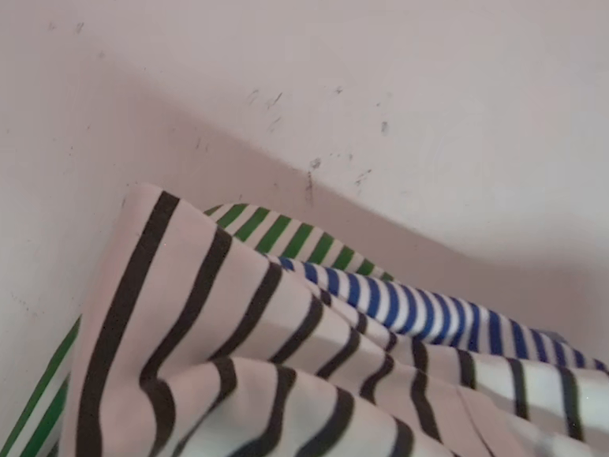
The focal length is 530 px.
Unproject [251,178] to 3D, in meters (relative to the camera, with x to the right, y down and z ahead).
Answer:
(-0.028, -0.023, 0.265)

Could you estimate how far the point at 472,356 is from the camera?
0.717ft

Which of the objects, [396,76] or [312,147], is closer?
[312,147]

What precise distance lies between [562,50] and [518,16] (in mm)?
30

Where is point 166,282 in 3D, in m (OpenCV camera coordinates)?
(-0.036, 0.013, 0.134)

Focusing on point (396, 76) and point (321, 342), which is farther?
point (396, 76)

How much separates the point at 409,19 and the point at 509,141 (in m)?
0.081

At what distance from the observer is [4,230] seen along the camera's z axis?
214 mm

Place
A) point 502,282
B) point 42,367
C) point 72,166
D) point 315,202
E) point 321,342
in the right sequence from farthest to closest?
1. point 502,282
2. point 315,202
3. point 72,166
4. point 42,367
5. point 321,342

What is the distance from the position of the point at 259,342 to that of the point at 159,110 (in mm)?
147

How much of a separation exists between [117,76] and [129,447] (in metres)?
0.190

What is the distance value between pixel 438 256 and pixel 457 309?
0.060 metres

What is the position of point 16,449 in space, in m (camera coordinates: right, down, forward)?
(-0.107, 0.079, 0.179)

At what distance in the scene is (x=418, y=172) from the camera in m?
0.300

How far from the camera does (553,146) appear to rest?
0.334 meters

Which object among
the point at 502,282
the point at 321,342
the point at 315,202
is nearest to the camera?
the point at 321,342

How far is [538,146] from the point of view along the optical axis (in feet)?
1.084

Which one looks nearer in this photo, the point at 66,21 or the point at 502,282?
the point at 66,21

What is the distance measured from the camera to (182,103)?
0.260 m

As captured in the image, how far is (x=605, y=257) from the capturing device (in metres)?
0.329

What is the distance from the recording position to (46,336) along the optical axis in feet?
0.698

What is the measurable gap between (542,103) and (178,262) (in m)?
0.263

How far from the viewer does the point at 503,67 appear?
1.098 ft
